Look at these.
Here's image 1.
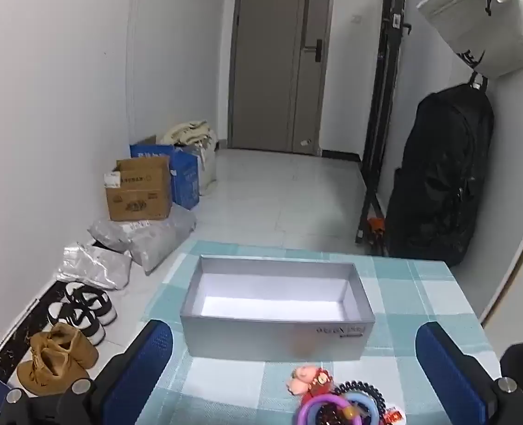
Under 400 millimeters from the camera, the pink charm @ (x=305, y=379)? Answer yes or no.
Yes
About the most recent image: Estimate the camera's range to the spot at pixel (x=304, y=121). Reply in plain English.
The spot at pixel (x=304, y=121) is at a depth of 2448 millimeters.
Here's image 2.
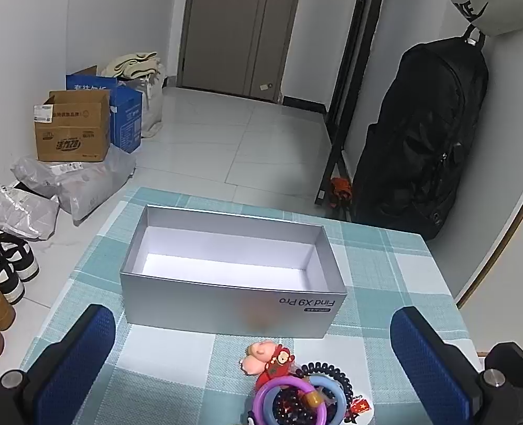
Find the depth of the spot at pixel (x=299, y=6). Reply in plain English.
The camera is separated from the spot at pixel (x=299, y=6) by 2047 millimeters.
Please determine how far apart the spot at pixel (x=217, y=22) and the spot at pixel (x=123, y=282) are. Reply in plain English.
The actual distance between the spot at pixel (x=217, y=22) and the spot at pixel (x=123, y=282) is close to 2477 millimeters.
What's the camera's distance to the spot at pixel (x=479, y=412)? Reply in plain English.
From the viewpoint of this photo, the spot at pixel (x=479, y=412) is 54 millimeters away.
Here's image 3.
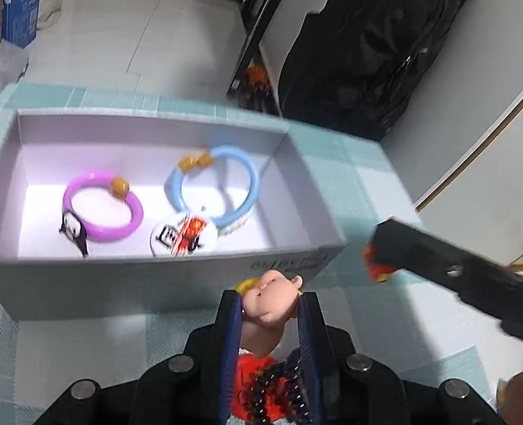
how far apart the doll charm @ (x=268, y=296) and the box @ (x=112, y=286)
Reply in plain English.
The distance of the doll charm @ (x=268, y=296) from the box @ (x=112, y=286) is about 69 millimeters.
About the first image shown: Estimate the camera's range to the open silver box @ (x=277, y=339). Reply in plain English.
By my estimate, the open silver box @ (x=277, y=339) is 243 millimeters from the camera.
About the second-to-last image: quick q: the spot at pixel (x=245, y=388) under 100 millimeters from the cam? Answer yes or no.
No
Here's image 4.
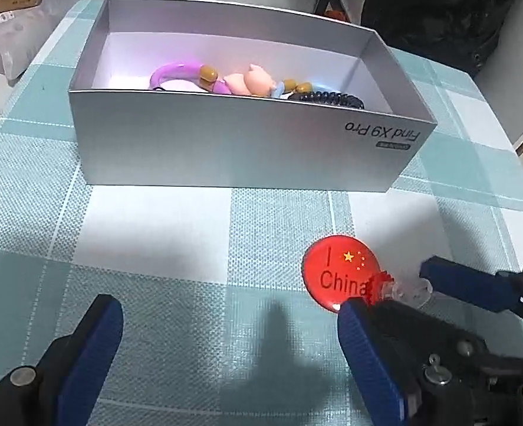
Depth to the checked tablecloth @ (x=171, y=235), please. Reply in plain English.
Relative to the camera, the checked tablecloth @ (x=171, y=235) sits at a depth of 172 millimeters.
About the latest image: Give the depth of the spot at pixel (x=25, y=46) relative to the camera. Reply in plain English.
Measured from the camera, the spot at pixel (x=25, y=46) is 712 millimeters away.
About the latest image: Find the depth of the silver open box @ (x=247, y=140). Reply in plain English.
Along the camera's viewing axis, the silver open box @ (x=247, y=140) is 167 millimeters out.
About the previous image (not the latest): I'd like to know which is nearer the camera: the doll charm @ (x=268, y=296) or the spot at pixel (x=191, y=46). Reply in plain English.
Between the doll charm @ (x=268, y=296) and the spot at pixel (x=191, y=46), the one that comes first in depth is the doll charm @ (x=268, y=296).
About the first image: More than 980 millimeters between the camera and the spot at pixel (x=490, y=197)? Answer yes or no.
No
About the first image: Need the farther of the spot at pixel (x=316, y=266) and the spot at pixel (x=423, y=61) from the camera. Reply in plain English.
Of the two, the spot at pixel (x=316, y=266) and the spot at pixel (x=423, y=61), the farther is the spot at pixel (x=423, y=61).
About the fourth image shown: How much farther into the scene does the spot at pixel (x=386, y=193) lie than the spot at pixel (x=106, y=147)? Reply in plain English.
How much farther the spot at pixel (x=386, y=193) is than the spot at pixel (x=106, y=147) from the camera: 70 millimeters.
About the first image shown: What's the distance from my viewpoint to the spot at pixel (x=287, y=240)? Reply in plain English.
The camera depth at the spot at pixel (x=287, y=240) is 1263 millimeters.
